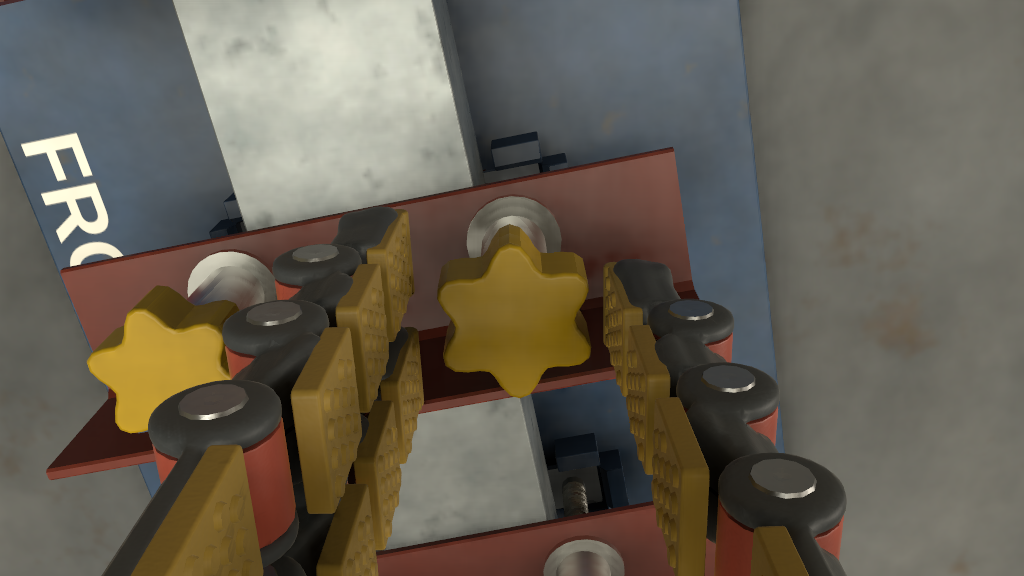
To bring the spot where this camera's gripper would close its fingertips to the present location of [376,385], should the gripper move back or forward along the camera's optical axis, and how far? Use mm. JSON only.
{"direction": "back", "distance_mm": 28}

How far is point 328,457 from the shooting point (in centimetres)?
11.1

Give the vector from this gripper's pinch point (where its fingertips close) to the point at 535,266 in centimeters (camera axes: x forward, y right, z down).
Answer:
(0.5, 0.5, -1.5)

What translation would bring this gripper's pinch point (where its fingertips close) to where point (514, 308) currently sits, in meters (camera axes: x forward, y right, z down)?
(0.008, 0.001, -0.007)

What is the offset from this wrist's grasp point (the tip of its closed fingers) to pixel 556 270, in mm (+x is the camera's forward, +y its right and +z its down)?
(7, 9, -15)

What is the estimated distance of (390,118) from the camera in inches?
8.63

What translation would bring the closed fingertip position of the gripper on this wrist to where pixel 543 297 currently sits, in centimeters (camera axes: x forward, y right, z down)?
(0.7, 0.7, -0.9)

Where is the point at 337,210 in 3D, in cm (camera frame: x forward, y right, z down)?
(22.8, -4.5, -2.0)

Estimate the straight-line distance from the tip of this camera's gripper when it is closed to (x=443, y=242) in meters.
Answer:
0.07

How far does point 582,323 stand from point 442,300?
0.099 feet

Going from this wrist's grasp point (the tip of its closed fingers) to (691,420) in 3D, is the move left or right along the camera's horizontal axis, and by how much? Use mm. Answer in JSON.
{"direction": "right", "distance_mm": 26}

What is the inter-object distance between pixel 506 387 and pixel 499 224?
49 millimetres

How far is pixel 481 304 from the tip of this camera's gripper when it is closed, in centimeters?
1.2

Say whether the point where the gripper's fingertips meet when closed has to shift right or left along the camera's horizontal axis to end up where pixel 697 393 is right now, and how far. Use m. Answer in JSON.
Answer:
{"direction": "right", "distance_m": 0.027}

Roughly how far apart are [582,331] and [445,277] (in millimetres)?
30

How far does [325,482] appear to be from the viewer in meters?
0.11

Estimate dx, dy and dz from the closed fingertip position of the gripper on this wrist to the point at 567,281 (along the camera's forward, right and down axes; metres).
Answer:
(0.006, 0.011, -0.012)

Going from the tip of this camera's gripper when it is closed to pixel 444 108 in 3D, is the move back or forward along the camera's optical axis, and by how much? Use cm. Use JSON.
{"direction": "forward", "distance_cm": 5.0}

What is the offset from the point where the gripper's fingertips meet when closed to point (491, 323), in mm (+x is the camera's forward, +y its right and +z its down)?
(9, -4, -4)

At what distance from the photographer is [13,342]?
29.9cm
